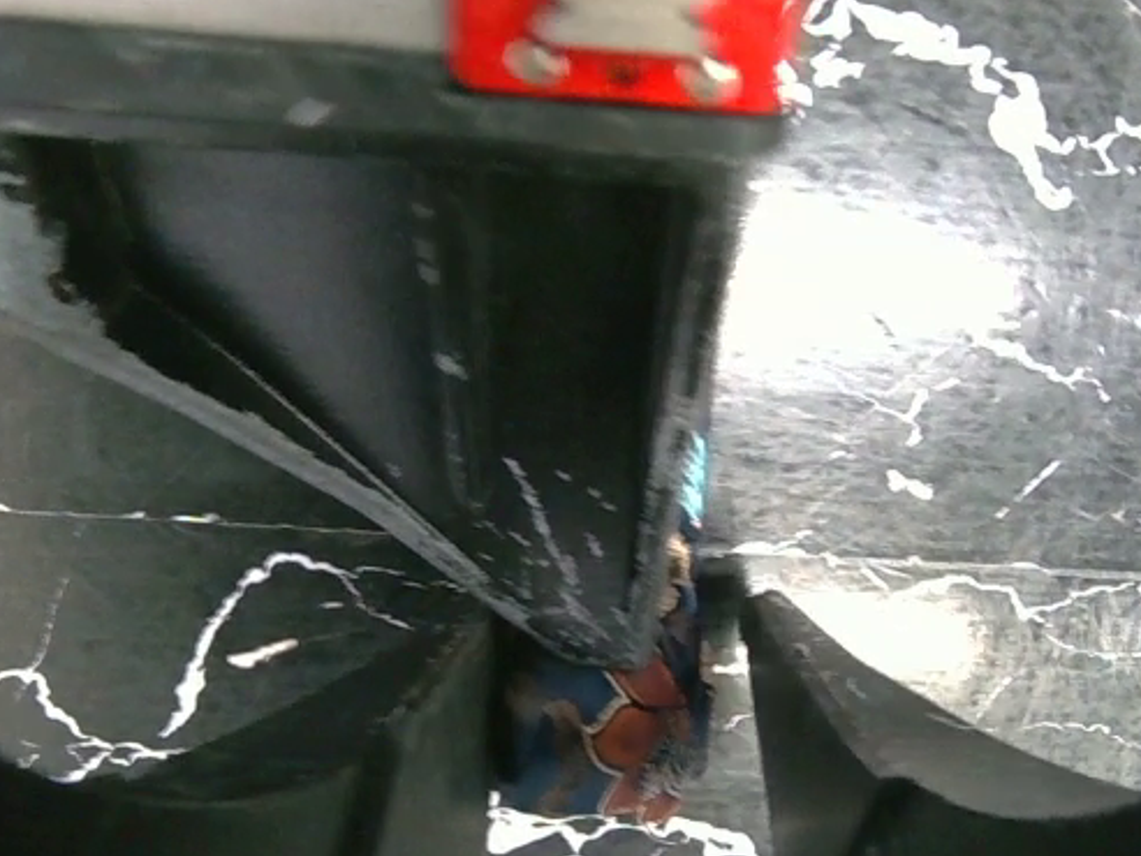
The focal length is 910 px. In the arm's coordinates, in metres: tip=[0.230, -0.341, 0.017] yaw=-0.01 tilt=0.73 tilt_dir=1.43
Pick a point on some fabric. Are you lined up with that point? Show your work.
Fabric: at (605, 739)
Where the gripper would land if lowered vertically: (625, 611)
Offset right in the image ≈ -0.005 m
Offset up in the image ≈ -0.015 m
Image right, in the arm's axes = (cos(yaw), sin(yaw)) = (cos(-0.01), sin(-0.01)) = (1.000, -0.010)
Image up, in the arm's axes = (-sin(yaw), cos(yaw)) = (0.010, 1.000)
Move = offset right × image right + offset up × image up = -0.005 × (1.000, -0.010) + (-0.015) × (0.010, 1.000) = (-0.005, -0.015) m
New position = tip + move = (0.230, -0.341) + (-0.005, -0.015) = (0.225, -0.356) m
Distance to move = √((-0.005)² + (-0.015)²) = 0.016 m
Lined up (within 0.02 m)? 0.016 < 0.02, so yes
